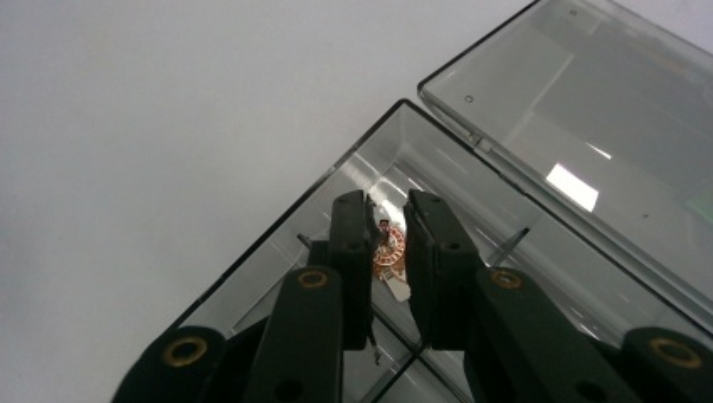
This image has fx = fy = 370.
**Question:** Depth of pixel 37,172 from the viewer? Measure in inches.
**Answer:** 7.6 inches.

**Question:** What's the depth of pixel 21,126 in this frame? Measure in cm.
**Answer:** 20.2 centimeters.

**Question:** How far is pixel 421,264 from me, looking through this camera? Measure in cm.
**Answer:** 8.5 centimeters.

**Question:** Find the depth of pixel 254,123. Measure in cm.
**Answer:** 18.6 centimeters.

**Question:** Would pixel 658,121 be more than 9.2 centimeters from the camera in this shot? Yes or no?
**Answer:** Yes.

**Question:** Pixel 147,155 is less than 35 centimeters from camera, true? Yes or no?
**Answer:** Yes.

